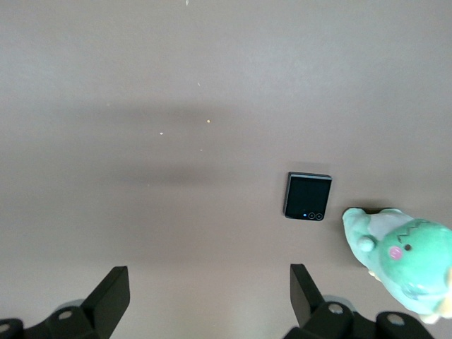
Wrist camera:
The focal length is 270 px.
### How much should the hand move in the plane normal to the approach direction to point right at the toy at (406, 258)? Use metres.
right: 0.238 and down: 0.071

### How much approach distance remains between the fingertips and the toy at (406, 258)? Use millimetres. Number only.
169

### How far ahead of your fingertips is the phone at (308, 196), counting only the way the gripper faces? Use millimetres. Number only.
307

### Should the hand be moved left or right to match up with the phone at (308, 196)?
right

